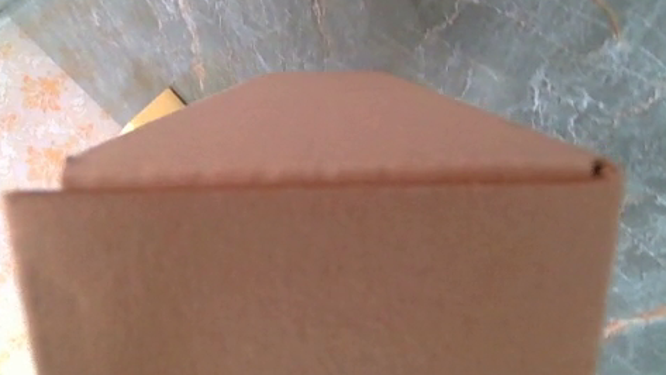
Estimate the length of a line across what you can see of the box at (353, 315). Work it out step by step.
Real size ≈ 5.5 cm
Endpoints: (27, 315), (603, 315)
Size in the image = 603 - 27 = 576 px
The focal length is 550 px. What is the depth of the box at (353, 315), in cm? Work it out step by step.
Distance from the camera = focal length × real size / size in the image = 550 × 5.5 / 576 = 5.3 cm
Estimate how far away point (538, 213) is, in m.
0.050
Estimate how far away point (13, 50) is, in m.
0.713
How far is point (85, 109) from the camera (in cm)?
73.4
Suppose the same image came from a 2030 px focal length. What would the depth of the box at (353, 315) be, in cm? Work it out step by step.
Distance from the camera = focal length × real size / size in the image = 2030 × 5.5 / 576 = 19.4 cm
